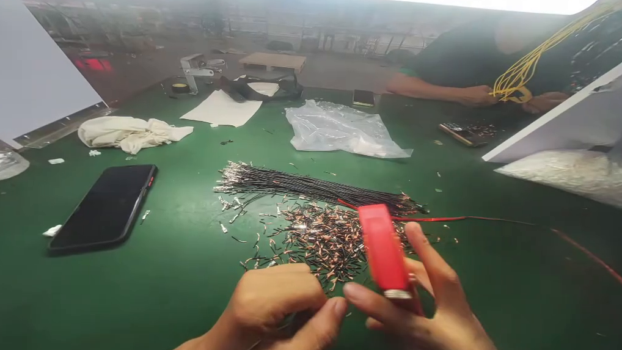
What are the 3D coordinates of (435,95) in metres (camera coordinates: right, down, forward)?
(0.451, -0.389, 0.716)

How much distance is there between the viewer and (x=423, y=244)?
0.170 meters

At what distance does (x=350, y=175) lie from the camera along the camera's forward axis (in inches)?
15.31

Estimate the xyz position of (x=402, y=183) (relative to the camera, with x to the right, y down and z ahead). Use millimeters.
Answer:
(173, 21, 394)

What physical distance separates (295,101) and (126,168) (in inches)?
20.26

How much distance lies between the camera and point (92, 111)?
0.428 meters

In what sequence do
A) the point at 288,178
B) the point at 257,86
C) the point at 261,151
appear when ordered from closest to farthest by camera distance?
the point at 288,178 < the point at 261,151 < the point at 257,86

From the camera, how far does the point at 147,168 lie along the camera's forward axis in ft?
1.015

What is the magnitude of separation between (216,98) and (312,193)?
1.746ft

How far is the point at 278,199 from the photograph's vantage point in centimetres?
32.0

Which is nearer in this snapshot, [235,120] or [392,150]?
[392,150]

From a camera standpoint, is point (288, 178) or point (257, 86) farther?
point (257, 86)

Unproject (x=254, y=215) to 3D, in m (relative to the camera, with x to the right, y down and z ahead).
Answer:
(-0.086, 0.081, 0.292)

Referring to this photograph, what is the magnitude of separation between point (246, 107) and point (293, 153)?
284 millimetres

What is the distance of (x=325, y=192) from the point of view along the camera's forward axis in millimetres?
338

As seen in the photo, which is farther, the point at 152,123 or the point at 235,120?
the point at 235,120

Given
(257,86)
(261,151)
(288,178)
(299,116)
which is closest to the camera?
(288,178)

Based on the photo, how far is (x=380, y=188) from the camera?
1.218ft

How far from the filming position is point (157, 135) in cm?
36.0

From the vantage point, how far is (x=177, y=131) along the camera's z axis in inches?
15.80

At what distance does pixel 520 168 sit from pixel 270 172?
1.694ft

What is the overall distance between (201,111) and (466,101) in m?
0.864

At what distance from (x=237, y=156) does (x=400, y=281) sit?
361 millimetres
